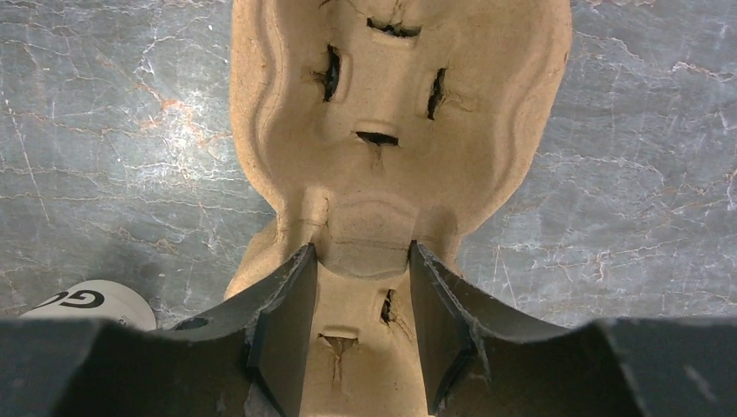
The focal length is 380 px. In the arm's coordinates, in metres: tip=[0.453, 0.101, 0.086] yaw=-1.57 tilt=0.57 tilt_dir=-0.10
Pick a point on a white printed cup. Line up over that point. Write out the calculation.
White printed cup: pixel (98, 299)
Spot straight below the gripper: (362, 251)
Offset right in the image ≈ -0.149 m
Offset up in the image ≈ -0.053 m
Image right, in the arm's axes = (cos(yaw), sin(yaw)) = (cos(-1.57), sin(-1.57)) = (0.001, -1.000)
Image up, in the arm's axes = (-sin(yaw), cos(yaw)) = (1.000, 0.001)
Move = offset right * image right + offset up * image up = -0.149 * (0.001, -1.000) + (-0.053) * (1.000, 0.001) = (-0.053, 0.149) m
Target = tip + move = (0.453, 0.101) + (-0.053, 0.149) = (0.400, 0.250) m
Length of the move = sqrt((-0.053)^2 + 0.149^2) = 0.158 m
Already lined up (within 0.02 m)? 0.158 >= 0.02, so no
